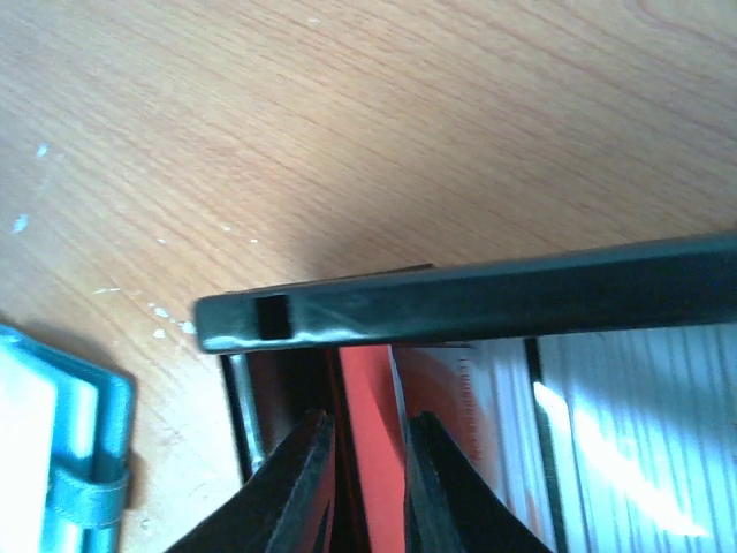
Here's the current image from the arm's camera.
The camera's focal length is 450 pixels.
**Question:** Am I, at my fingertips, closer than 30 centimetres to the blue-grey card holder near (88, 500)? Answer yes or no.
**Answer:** yes

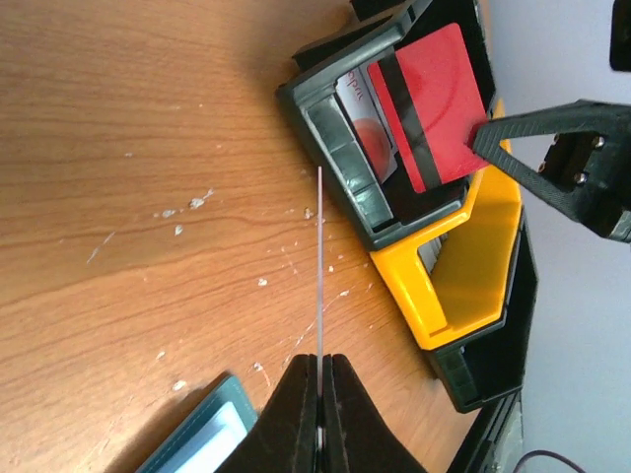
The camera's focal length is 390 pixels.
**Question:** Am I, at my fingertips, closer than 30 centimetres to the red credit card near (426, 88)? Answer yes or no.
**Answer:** yes

